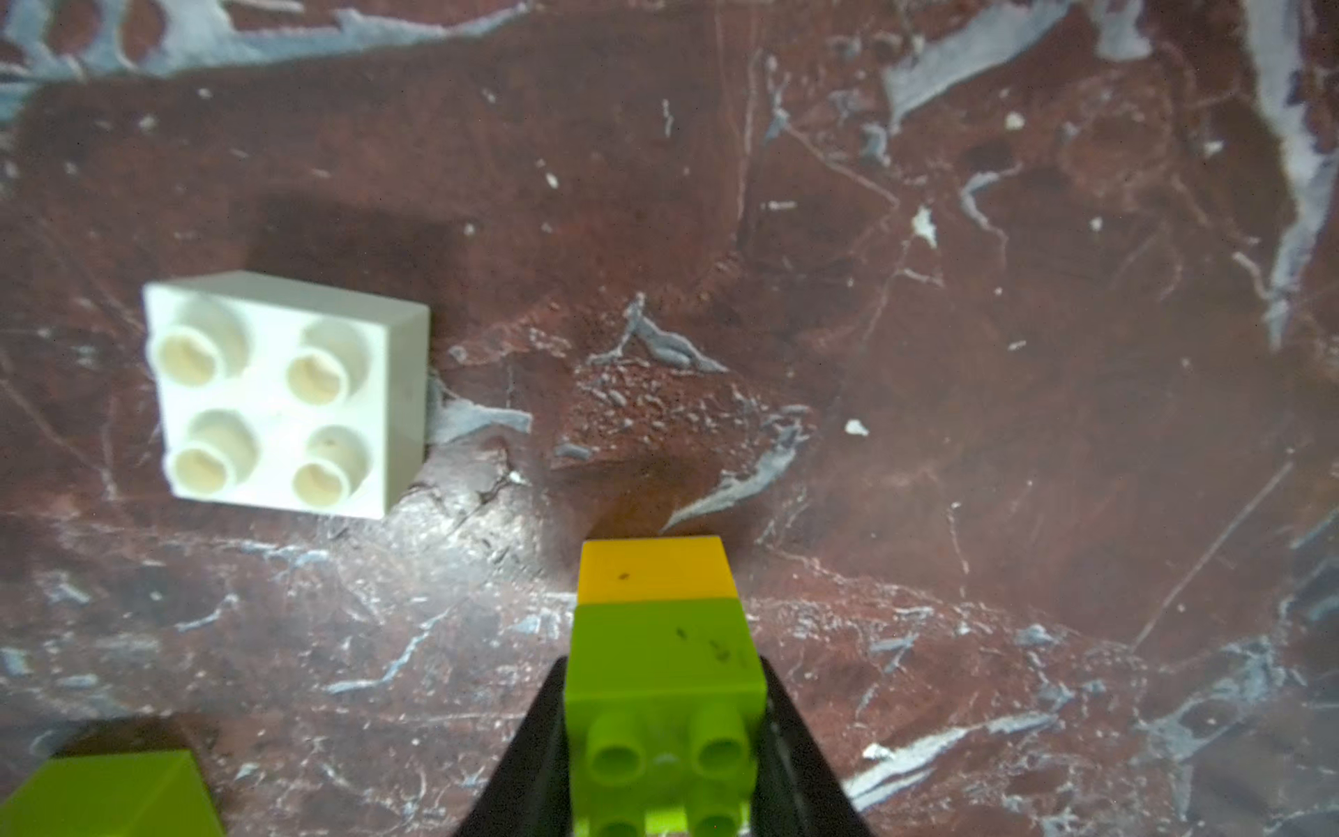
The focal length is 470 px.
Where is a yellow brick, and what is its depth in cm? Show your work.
Position in the image: (653, 568)
Edge pixels: (579, 572), (728, 566)
Span in the image = sqrt((728 - 579)^2 + (572 - 566)^2) = 149 px
Real span ≈ 3.0 cm
Depth = focal length * real span / span in the image = 470 * 3.0 / 149 = 9.5 cm
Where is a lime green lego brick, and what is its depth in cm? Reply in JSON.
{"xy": [137, 794], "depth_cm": 10.7}
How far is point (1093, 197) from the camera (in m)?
0.093
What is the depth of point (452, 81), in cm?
7.7
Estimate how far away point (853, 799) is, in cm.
14.7
